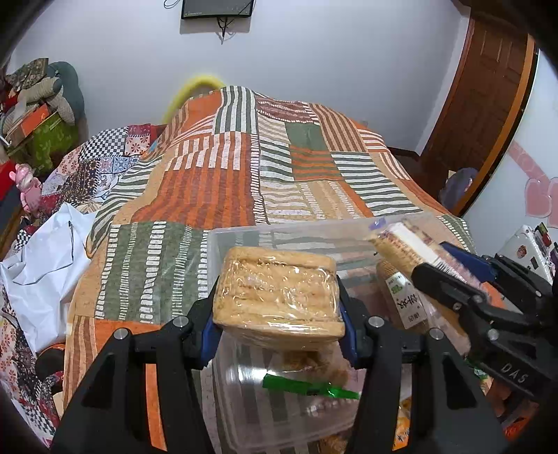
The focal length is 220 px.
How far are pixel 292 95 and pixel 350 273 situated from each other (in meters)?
1.43

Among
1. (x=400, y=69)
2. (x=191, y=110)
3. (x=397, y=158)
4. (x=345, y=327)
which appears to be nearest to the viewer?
(x=345, y=327)

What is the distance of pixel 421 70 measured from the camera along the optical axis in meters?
1.19

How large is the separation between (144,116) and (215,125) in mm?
1109

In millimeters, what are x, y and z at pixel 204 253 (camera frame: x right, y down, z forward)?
(-82, 31, 223)

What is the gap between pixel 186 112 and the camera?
1.803 feet

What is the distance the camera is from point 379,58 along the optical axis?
1.11 metres

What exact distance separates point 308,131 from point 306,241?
448mm

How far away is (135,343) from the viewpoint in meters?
0.06

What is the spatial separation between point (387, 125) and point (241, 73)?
1.37 metres

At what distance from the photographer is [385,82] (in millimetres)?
1293

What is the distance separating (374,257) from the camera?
0.843 ft

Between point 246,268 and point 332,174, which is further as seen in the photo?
point 332,174

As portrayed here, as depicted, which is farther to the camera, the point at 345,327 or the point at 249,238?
the point at 249,238

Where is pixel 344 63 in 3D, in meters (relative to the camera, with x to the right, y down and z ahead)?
(0.453, -1.141, 1.143)

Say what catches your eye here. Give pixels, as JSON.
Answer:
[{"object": "clear plastic bin", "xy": [241, 234]}, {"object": "white plastic bag", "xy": [38, 265]}]

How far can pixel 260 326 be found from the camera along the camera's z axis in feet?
0.25

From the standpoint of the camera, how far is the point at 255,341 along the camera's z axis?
0.10m
